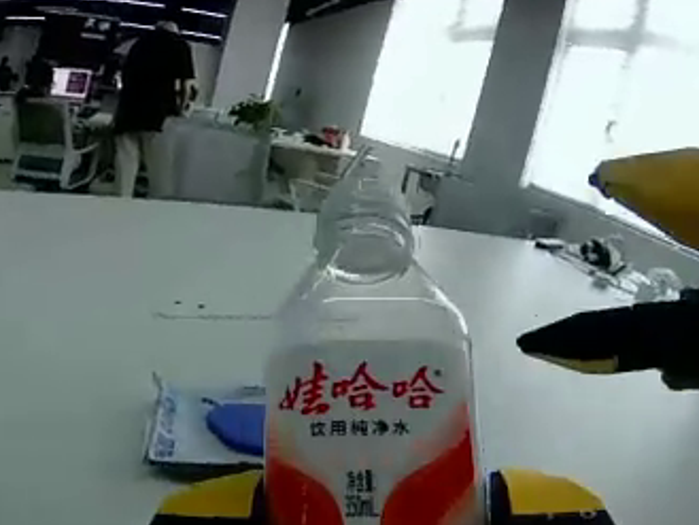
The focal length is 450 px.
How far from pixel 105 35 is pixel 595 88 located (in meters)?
3.533

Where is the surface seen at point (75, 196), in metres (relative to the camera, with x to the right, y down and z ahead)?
(-0.665, -0.163, 0.931)

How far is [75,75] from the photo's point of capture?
2.744 metres

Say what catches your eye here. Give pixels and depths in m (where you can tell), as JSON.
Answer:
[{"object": "blue-and-white packet", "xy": [211, 421], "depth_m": 0.356}, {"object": "clear water bottle", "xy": [372, 475]}]

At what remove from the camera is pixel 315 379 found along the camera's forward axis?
0.095m

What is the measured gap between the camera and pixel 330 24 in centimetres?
555.8

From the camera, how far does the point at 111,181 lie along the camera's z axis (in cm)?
282.3

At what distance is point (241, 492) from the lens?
3.68 inches

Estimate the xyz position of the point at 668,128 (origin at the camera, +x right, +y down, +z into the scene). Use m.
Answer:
(1.813, -0.796, 2.020)

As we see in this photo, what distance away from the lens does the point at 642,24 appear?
208.4 centimetres

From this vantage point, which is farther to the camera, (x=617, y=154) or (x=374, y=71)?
(x=374, y=71)

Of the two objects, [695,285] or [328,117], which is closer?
[695,285]

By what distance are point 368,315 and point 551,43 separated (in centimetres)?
330.7

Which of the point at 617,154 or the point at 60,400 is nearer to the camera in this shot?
the point at 60,400

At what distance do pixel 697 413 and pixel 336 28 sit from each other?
6001mm

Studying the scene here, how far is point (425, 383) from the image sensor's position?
3.63 inches

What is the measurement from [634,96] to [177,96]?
280.9cm

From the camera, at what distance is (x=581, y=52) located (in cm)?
249.8
